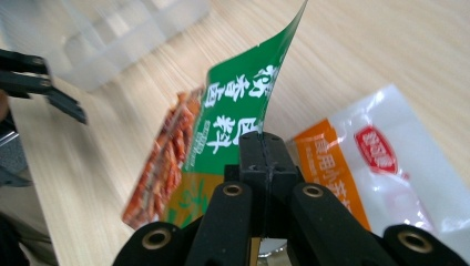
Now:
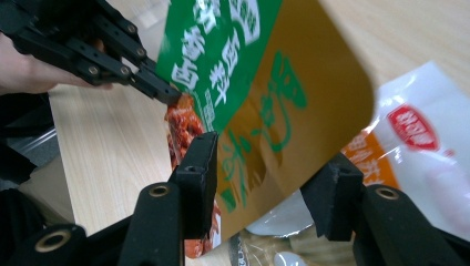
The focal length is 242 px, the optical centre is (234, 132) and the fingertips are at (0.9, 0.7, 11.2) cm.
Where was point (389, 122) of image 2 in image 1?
[356, 142]
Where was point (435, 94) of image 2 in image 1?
[394, 118]
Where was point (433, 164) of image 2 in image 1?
[393, 187]
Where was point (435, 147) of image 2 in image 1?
[394, 170]
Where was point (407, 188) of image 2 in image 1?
[368, 210]
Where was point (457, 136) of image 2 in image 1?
[412, 162]
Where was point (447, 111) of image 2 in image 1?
[404, 135]
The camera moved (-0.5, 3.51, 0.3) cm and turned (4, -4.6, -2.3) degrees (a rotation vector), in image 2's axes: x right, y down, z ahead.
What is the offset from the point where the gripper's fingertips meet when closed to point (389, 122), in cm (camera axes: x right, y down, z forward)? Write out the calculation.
In image 1: (356, 142)
Lens distortion: small
Without the rotation = (356, 142) rotated by (-4, 4.6, 2.3) degrees = (381, 165)
Parallax in y = 165 - 122 = 43 px
Pixels from centre = 165 - 132 = 33 px
Depth = (focal length * move down - pixels from centre * move ahead) / parallax = (242 * 3.51 - 33 * 0.3) / 43 = (849.42 - 9.9) / 43 = 839.52 / 43 = 19.5 cm
Right of the camera = (x - centre x) * depth / focal length = (389 - 234) * 19.5 / 242 = 12.5 cm
Down from the camera = (y - centre y) * depth / focal length = (122 - 132) * 19.5 / 242 = -0.8 cm
Offset = (right, down, depth) - fingertips = (12.5, -0.8, 19.5) - (0.9, 0.7, 11.2) = (11.6, -1.5, 8.3) cm
Between the fingers? no
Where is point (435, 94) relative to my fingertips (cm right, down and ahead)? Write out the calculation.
In image 1: (394, 118)
Lens distortion: small
Without the rotation = (394, 118) rotated by (-4, 4.6, 2.3) degrees = (424, 142)
Parallax in y = 142 - 94 = 48 px
Pixels from centre = 142 - 132 = 10 px
Depth = (focal length * move down - pixels from centre * move ahead) / parallax = (242 * 3.51 - 10 * 0.3) / 48 = (849.42 - 3) / 48 = 846.42 / 48 = 17.6 cm
Right of the camera = (x - centre x) * depth / focal length = (435 - 234) * 17.6 / 242 = 14.6 cm
Down from the camera = (y - centre y) * depth / focal length = (94 - 132) * 17.6 / 242 = -2.8 cm
Offset = (right, down, depth) - fingertips = (14.6, -2.8, 17.6) - (0.9, 0.7, 11.2) = (13.7, -3.5, 6.4) cm
Between the fingers? no
